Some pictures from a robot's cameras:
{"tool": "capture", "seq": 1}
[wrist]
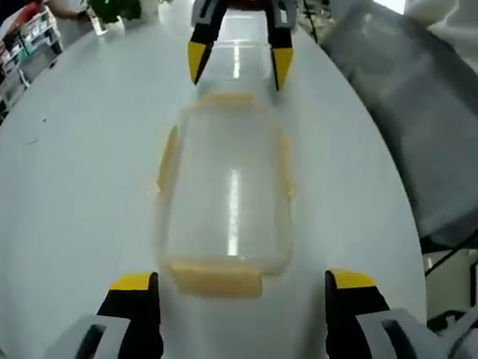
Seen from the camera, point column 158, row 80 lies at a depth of twenty-six centimetres.
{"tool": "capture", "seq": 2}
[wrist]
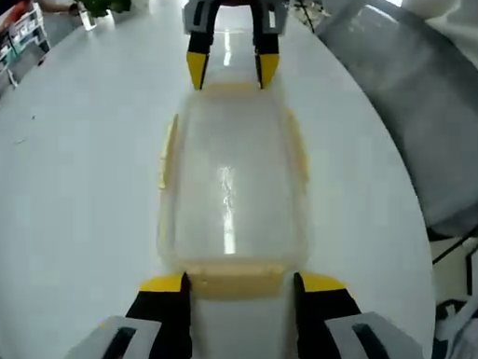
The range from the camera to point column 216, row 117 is nineteen centimetres.
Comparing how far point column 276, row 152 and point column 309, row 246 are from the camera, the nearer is point column 309, row 246.
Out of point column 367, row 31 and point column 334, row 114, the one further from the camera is point column 367, row 31.
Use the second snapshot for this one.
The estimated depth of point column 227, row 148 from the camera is seventeen centimetres.
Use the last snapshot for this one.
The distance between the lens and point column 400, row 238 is thirteen centimetres.
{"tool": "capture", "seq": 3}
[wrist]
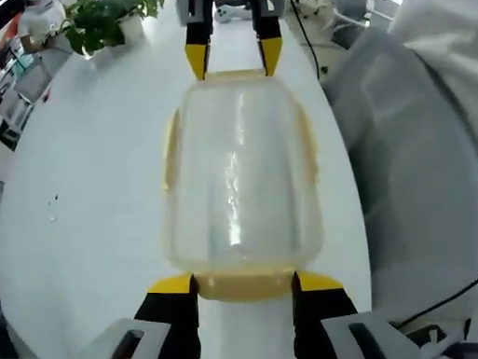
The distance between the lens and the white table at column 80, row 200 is twenty-nine centimetres.
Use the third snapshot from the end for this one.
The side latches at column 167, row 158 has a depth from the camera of eighteen centimetres.
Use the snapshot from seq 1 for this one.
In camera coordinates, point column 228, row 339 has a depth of eleven centimetres.
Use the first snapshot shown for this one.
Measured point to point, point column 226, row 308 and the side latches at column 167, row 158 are fourteen centimetres apart.
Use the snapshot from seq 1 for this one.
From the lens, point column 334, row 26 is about thirty-one centimetres away.
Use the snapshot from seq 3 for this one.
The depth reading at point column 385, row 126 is twenty-four centimetres.
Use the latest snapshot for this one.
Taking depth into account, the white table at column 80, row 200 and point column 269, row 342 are forty centimetres apart.
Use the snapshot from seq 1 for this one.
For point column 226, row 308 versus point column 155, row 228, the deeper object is point column 155, row 228.
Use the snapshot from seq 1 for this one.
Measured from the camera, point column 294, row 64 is twenty-nine centimetres away.
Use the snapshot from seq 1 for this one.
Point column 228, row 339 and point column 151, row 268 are eight centimetres apart.
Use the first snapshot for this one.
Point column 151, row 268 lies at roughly thirteen centimetres from the camera.
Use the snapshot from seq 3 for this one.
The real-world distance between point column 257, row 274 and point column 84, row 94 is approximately sixty-seven centimetres.
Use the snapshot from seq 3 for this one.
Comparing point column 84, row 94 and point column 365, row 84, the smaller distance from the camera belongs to point column 365, row 84.
